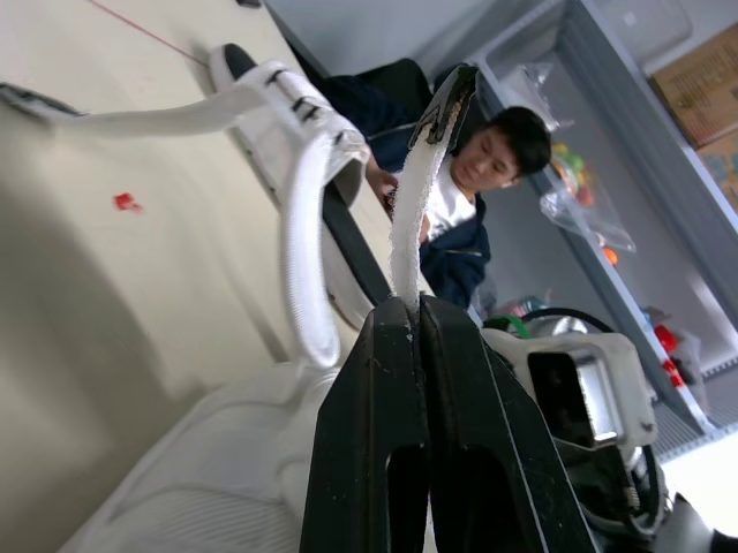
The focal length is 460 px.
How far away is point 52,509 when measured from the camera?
111 millimetres

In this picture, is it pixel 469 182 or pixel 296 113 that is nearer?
pixel 296 113

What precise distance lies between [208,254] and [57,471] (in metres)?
0.13

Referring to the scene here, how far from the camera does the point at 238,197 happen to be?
0.30 meters

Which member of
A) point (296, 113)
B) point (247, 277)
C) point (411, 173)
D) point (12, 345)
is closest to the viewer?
point (411, 173)

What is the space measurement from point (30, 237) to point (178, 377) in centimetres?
6.8

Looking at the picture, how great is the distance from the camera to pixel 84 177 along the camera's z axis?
183mm

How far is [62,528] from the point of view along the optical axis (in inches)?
4.34

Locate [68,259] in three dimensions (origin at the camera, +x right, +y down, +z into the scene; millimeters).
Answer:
(-104, -6, 154)

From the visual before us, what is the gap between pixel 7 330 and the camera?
0.408 ft

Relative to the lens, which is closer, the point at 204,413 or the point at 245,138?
the point at 204,413

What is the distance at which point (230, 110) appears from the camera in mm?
161

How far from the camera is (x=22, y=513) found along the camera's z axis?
105mm

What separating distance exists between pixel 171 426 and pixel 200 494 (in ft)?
0.19

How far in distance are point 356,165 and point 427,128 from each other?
1.023 ft

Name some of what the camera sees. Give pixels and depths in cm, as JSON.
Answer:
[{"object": "seated person", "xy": [461, 196], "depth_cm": 121.2}]

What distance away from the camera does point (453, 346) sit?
7.4 centimetres

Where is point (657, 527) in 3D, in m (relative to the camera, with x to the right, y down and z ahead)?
(0.137, 0.120, 0.214)
